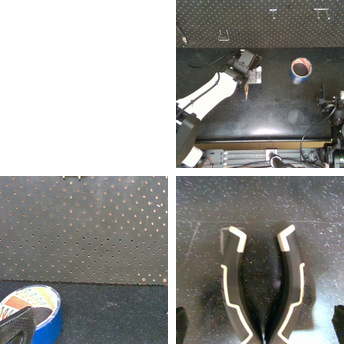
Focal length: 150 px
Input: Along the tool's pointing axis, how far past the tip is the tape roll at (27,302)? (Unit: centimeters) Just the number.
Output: 12.1
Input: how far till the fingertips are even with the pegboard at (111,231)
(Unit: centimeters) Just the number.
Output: 23.2
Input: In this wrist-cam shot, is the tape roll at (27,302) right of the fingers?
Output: No.
